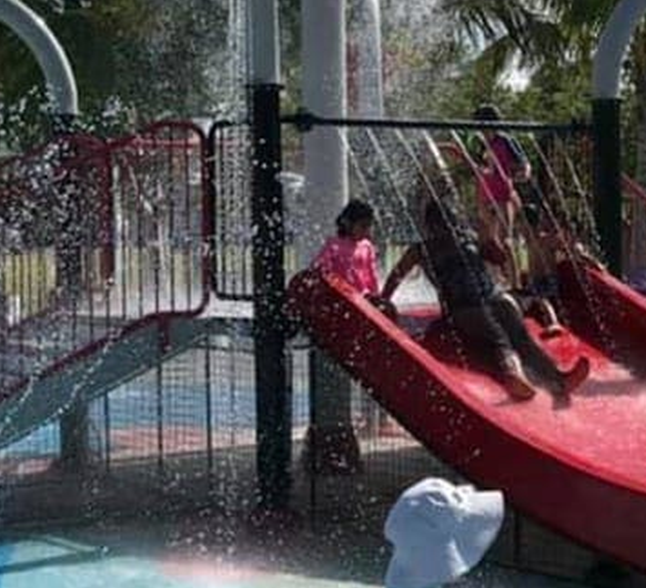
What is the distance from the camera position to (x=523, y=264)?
11317 mm

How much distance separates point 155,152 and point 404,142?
2.84 metres

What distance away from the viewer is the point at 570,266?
36.5 feet

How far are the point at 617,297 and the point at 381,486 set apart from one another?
2.02m

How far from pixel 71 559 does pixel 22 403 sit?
987mm

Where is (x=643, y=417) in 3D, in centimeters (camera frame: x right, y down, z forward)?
(187, 72, 953)

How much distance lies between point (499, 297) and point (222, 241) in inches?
67.9

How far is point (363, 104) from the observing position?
14.9 m

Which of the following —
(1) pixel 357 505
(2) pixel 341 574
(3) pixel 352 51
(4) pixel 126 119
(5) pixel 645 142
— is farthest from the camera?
(4) pixel 126 119

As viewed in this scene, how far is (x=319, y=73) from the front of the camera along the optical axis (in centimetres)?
1180

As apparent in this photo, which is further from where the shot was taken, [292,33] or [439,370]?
[292,33]

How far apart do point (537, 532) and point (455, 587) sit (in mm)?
679

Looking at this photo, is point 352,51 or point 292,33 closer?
point 352,51

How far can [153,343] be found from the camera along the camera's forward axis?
391 inches

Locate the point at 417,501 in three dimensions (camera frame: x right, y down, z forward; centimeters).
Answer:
(23, 50, 391)

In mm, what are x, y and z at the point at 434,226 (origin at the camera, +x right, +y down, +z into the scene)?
(664, -401, 9818)

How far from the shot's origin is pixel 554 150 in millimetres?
12102

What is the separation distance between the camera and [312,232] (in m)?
11.7

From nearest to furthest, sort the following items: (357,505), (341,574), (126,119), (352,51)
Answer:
(341,574)
(357,505)
(352,51)
(126,119)

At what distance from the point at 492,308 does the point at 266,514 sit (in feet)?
6.07

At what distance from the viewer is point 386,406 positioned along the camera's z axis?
8898mm

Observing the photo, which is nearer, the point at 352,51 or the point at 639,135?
the point at 352,51

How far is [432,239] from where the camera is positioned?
32.5 feet
